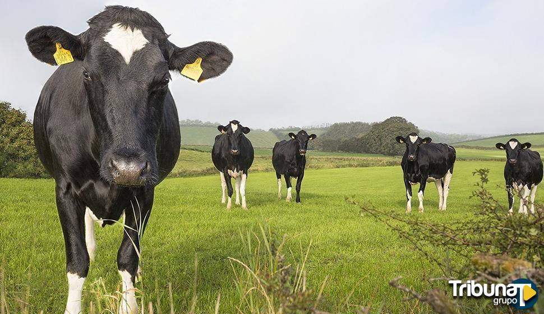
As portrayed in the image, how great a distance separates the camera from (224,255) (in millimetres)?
6152

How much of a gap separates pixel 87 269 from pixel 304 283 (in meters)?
2.54

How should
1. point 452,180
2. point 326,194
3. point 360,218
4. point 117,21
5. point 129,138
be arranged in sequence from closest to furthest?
1. point 129,138
2. point 117,21
3. point 360,218
4. point 326,194
5. point 452,180

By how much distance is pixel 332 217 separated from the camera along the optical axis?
11617 millimetres

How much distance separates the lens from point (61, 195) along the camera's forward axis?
143 inches

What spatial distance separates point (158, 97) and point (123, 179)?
0.83 metres

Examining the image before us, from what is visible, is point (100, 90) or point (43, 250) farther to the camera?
point (43, 250)

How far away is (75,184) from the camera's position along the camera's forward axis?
365 cm

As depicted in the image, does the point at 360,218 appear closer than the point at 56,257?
No

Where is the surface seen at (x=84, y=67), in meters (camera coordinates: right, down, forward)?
(-1.54, -0.74, 3.06)

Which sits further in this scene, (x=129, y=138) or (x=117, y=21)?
(x=117, y=21)

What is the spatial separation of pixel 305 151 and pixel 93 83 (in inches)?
561

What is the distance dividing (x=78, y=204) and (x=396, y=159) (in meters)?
60.3

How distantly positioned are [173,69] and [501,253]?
3.07 metres

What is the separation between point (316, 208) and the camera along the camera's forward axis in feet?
44.3

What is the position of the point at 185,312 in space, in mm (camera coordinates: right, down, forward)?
(-807, 1459, 3506)

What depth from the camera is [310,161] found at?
55.6 m

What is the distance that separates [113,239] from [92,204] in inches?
154

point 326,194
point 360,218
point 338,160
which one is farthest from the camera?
point 338,160

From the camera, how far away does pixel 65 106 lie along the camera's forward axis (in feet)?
12.9

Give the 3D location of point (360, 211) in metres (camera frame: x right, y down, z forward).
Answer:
(0.61, 0.37, 2.55)

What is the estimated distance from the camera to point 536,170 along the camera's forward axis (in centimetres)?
1500

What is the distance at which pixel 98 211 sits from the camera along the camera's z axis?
12.1ft
